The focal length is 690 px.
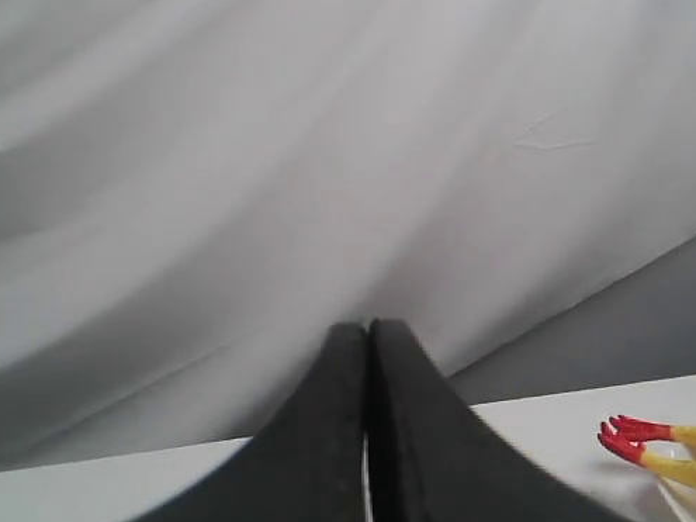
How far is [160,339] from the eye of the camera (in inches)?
37.22

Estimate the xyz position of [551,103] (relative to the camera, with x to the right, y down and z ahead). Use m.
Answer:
(0.254, -0.196, 0.847)

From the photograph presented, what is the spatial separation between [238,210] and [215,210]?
0.028 meters

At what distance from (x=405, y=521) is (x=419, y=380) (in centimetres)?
3.2

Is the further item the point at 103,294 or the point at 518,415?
the point at 103,294

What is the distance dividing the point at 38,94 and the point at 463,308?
0.600m

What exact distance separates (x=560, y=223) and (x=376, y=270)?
24.8 cm

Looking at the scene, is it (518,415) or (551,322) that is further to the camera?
(551,322)

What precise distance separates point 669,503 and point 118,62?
730mm

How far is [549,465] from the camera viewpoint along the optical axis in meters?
0.623

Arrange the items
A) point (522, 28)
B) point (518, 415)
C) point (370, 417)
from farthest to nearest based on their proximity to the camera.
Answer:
1. point (522, 28)
2. point (518, 415)
3. point (370, 417)

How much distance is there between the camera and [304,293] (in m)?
0.923

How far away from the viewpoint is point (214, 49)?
82.7 cm

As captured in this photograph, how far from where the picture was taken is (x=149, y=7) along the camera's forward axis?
814mm

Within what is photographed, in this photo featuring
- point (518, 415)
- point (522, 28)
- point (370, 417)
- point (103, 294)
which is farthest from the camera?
point (103, 294)

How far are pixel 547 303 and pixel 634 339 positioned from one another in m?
0.135

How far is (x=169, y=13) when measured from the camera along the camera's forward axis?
815 millimetres

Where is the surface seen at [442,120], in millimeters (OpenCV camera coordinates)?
(117, -175, 851)

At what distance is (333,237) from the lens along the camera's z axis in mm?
896

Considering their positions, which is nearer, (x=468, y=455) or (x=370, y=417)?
(x=468, y=455)

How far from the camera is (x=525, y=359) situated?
0.965 meters

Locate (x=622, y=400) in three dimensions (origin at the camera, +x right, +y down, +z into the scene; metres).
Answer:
(0.275, 0.139, 0.703)

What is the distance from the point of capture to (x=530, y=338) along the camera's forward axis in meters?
0.952
